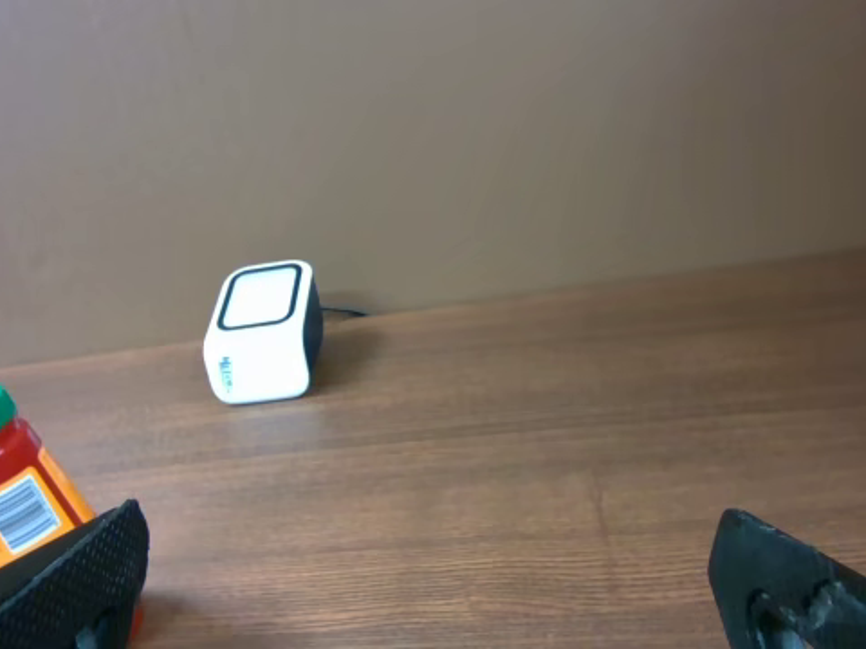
### For the bottle, what's the left/right correction for the gripper? Reply in plain English.
The sideways correction needed to align the end effector with the bottle is 4.7 inches to the left.

